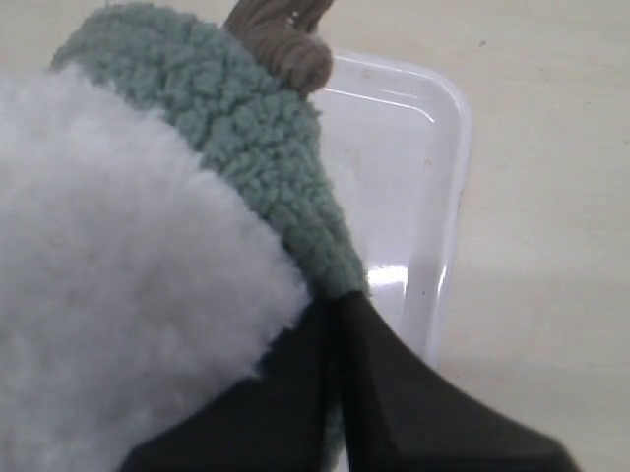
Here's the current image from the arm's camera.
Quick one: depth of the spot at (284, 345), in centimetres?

around 9.0 cm

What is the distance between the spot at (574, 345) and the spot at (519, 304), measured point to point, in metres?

around 0.036 m

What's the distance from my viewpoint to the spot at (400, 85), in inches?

around 10.4 in

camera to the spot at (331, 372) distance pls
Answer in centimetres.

around 10.9 cm

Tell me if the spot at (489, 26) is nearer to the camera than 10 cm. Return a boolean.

false

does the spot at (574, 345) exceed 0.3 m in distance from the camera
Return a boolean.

false

